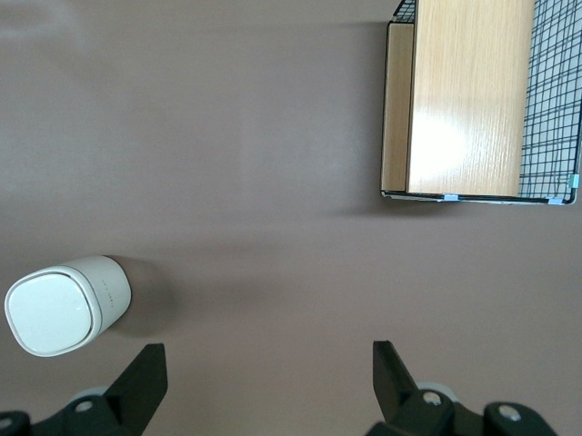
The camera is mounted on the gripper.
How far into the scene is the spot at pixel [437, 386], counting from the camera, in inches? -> Estimated at 26.2 in.
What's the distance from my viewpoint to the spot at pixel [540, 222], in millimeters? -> 638 mm or so.
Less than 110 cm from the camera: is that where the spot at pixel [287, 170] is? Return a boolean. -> true
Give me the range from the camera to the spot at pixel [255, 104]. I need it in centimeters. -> Maybe 61.8 cm.
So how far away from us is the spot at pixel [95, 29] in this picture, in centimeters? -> Estimated at 60.6 cm.
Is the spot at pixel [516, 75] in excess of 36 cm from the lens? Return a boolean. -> true
